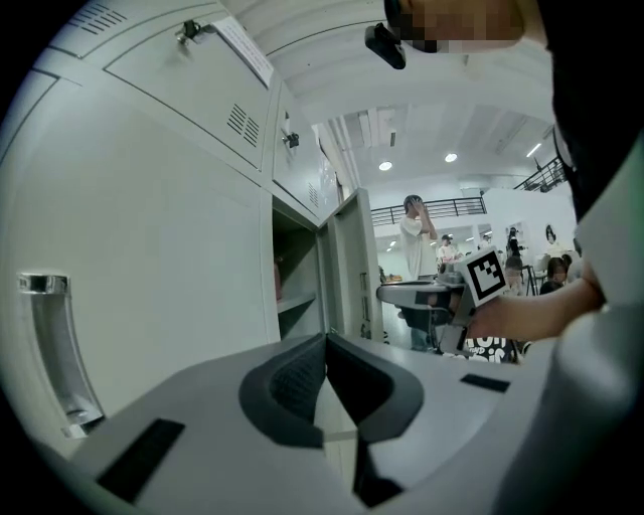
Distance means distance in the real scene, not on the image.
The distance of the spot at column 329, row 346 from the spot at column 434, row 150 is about 637.2 centimeters.
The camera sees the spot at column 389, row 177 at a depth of 528.2 centimeters.
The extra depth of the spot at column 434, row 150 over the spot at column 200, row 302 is 363.8 centimeters.
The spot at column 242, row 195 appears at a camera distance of 18.8 centimeters.
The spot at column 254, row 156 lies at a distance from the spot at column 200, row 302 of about 23.2 centimeters.
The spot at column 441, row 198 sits 471.4 centimeters from the camera.
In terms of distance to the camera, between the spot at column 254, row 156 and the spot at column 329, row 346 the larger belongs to the spot at column 254, row 156.
